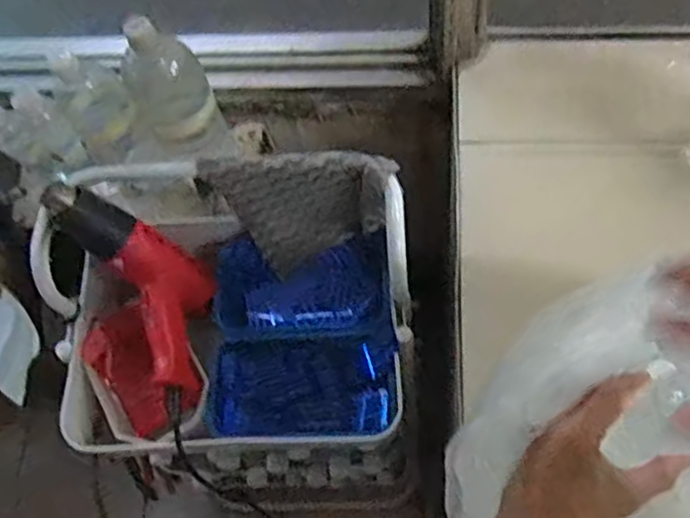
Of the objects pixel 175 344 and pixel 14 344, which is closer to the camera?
pixel 175 344

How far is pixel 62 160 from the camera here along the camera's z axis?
0.872 metres

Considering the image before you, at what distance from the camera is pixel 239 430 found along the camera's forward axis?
2.557ft

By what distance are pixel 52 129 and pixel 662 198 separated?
773mm

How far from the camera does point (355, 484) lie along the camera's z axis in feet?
4.013

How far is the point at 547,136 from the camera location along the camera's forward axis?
0.855 m

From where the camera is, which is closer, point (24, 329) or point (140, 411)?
point (140, 411)

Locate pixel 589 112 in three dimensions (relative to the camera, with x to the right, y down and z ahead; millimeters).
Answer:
(332, -199, 848)

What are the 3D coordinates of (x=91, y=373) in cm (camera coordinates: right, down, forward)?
(-31.5, 14.3, 82.2)

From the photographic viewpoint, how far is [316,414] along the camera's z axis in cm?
79.0

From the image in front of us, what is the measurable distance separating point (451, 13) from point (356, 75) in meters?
0.206

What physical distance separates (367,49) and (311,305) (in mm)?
390

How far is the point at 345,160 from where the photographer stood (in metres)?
0.759

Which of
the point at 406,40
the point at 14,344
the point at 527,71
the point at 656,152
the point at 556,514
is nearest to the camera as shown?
the point at 556,514

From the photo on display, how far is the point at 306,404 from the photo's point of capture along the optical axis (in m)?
0.800

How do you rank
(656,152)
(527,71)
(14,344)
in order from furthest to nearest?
(14,344) > (527,71) > (656,152)

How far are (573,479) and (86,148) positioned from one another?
2.414ft

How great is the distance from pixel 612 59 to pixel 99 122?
0.683m

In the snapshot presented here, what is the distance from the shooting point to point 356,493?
4.028 feet

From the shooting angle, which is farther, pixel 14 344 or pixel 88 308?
pixel 14 344

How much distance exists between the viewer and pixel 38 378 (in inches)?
46.79

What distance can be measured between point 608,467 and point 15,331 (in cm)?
108.3

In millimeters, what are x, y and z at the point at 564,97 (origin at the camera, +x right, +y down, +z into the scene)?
(300, -220, 854)
